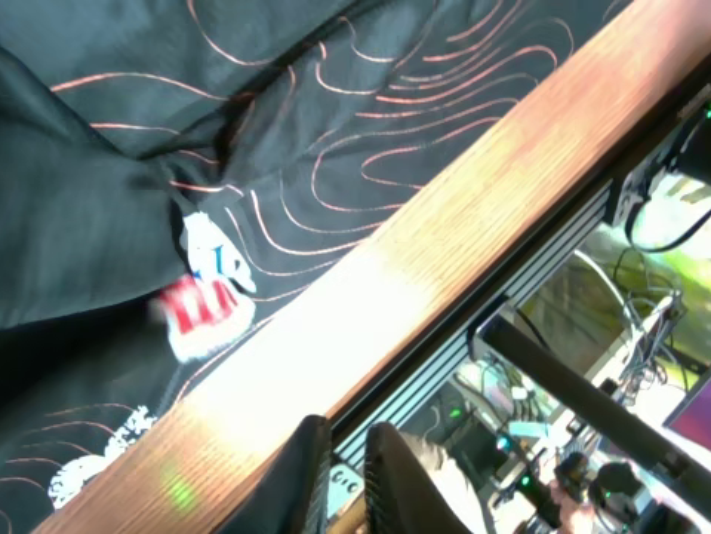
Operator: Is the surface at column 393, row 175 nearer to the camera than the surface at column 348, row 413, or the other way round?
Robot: surface at column 393, row 175
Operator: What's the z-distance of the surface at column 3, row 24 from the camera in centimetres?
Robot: 10.8
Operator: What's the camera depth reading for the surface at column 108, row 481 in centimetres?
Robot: 22.2
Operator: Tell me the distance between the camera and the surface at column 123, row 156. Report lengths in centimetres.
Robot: 14.2
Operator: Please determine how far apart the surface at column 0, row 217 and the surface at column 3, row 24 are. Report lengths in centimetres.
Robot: 4.7
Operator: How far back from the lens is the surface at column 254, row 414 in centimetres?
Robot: 27.1
